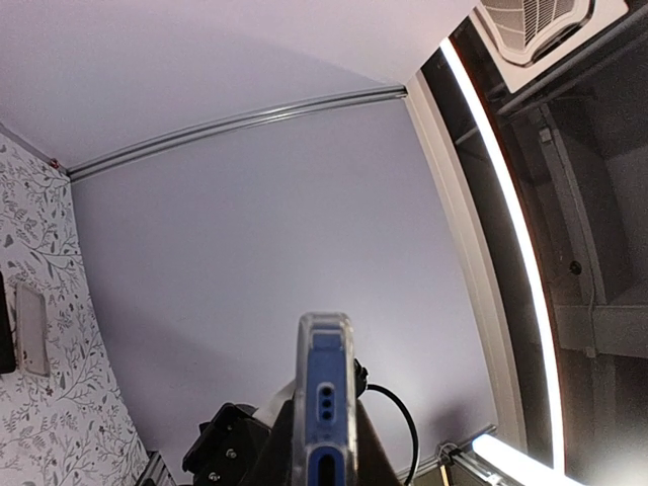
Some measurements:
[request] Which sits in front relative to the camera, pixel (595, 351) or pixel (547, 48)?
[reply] Pixel (547, 48)
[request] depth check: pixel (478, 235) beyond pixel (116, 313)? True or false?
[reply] True
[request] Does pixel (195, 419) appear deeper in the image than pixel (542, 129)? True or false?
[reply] False
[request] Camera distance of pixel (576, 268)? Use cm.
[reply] Approximately 203 cm
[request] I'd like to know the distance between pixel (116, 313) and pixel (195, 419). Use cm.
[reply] Approximately 32 cm
